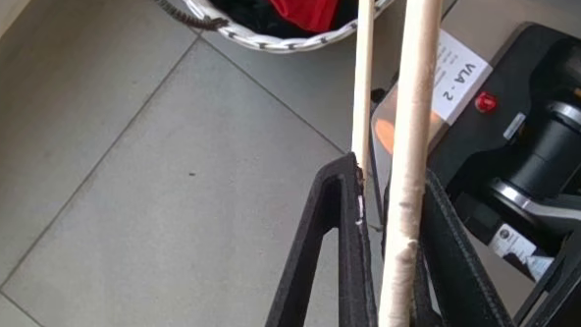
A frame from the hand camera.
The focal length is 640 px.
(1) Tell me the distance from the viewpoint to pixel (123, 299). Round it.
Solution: About 118 cm.
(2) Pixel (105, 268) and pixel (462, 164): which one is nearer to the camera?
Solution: Pixel (462, 164).
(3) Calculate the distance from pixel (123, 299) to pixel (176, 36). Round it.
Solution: About 49 cm.
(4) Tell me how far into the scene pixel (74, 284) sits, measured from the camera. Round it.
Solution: About 118 cm.
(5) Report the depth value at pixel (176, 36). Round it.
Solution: About 117 cm.
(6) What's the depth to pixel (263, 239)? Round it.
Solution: About 117 cm.
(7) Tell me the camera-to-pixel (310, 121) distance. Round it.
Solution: About 116 cm.
